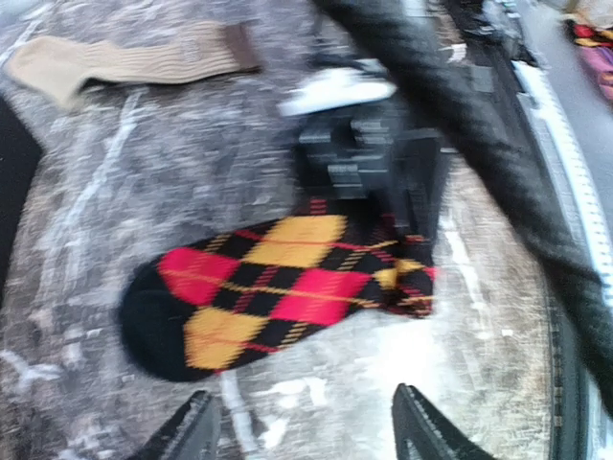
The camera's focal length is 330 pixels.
the tan sock forward separation from fingertips along the tool axis ... 22.2 centimeters
lateral correction for the tan sock ... Left
